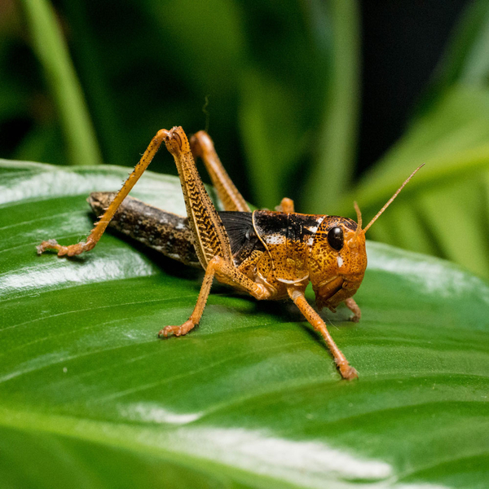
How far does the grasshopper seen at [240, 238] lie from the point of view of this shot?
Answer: Looks like 3.5 in.
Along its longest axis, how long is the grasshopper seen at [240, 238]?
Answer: About 1.3 in, I think.
